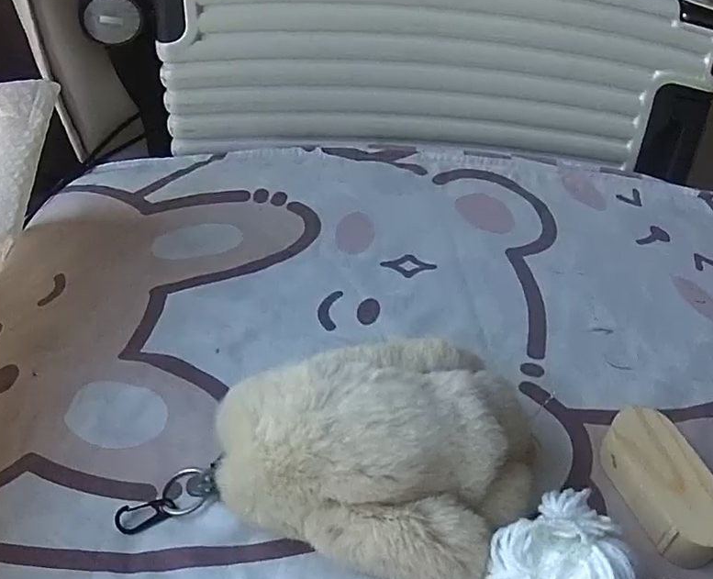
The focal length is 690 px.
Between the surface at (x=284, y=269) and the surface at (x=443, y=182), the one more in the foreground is the surface at (x=284, y=269).
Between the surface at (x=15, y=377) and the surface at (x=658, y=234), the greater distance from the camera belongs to the surface at (x=658, y=234).
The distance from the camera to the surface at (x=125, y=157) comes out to 607mm.
